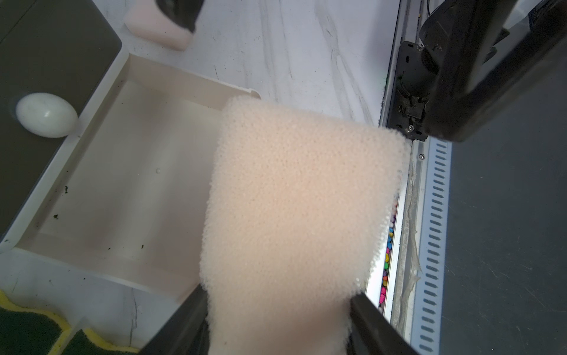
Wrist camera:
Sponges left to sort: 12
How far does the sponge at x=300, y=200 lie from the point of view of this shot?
approx. 7.1 centimeters
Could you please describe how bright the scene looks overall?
Fairly well lit, with some dark areas
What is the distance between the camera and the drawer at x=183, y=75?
approx. 21.9 centimeters
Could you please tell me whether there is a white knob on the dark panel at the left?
Yes, there is.
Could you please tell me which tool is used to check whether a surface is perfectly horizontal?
A spirit level
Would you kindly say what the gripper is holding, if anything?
The gripper is holding a pale pink, sponge-like block.
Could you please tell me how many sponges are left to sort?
There are 12 sponges left to sort.
